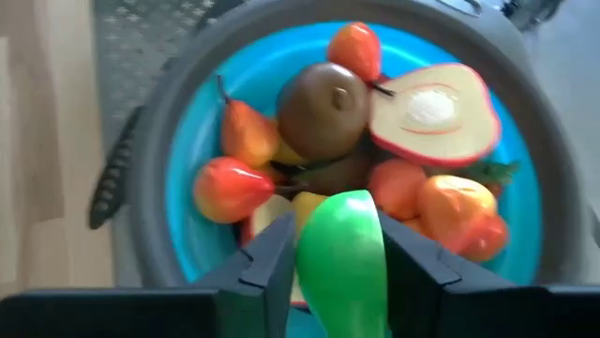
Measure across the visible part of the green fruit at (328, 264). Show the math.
Actual size ≈ 2.6 cm
Edge pixels: (296, 264), (385, 264)
Apparent size = 385 − 296 = 89 px
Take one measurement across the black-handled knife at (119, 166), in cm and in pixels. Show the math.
Actual size ≈ 8.4 cm
Edge pixels: (97, 228), (143, 105)
Apparent size = √((143 − 97)² + (228 − 105)²) = 131 px
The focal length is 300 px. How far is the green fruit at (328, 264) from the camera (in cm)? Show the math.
Depth = focal length × actual size / apparent size = 300 × 2.6 / 89 = 8.8 cm
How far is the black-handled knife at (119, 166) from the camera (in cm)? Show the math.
Depth = focal length × actual size / apparent size = 300 × 8.4 / 131 = 19.2 cm
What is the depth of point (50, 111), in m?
0.332
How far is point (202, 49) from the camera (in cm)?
13.8
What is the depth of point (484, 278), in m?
0.060
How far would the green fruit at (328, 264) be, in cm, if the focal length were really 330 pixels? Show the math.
Depth = focal length × actual size / apparent size = 330 × 2.6 / 89 = 9.6 cm
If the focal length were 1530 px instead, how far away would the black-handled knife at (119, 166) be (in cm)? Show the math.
Depth = focal length × actual size / apparent size = 1530 × 8.4 / 131 = 98.1 cm
